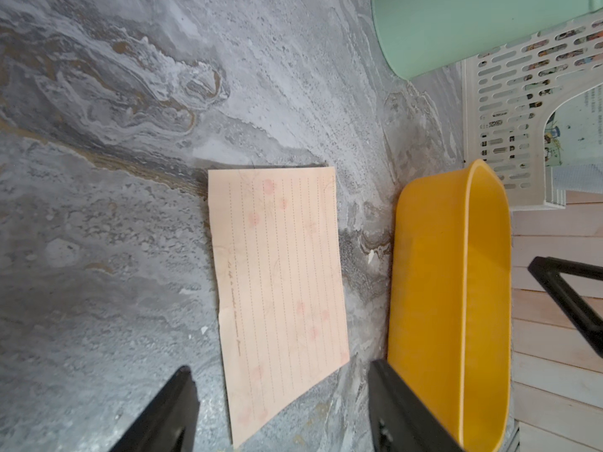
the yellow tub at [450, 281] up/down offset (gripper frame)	Down by 54 mm.
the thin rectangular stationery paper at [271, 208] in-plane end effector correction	Left by 7 mm / up by 15 mm.
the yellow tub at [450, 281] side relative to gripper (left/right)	Right.
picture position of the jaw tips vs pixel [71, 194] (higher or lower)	Lower.
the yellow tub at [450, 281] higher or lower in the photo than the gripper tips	Higher.
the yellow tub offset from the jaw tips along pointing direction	109 mm.
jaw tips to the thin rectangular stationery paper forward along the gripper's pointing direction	88 mm.
